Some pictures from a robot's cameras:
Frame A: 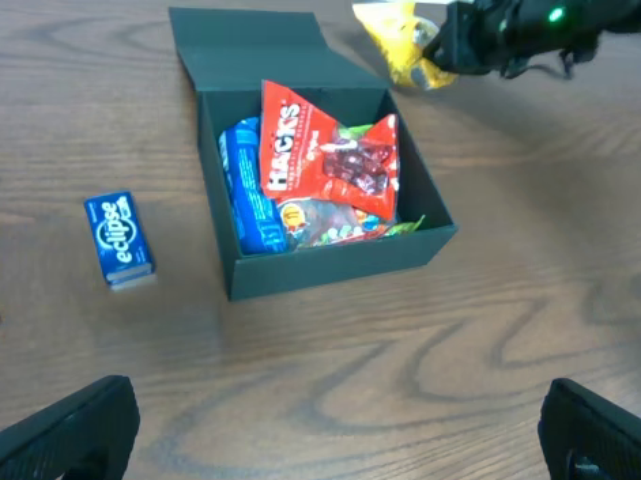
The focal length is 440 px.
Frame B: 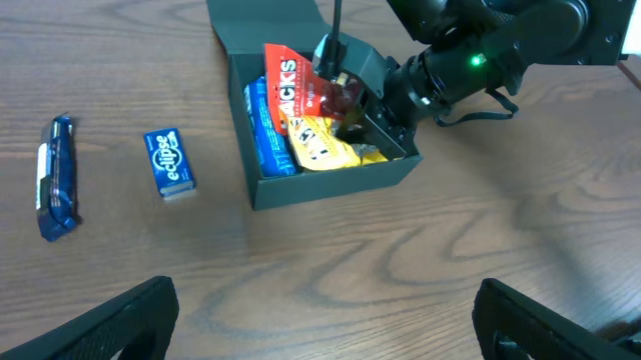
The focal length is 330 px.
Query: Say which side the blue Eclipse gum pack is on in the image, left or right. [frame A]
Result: left
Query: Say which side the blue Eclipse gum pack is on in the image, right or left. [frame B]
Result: left
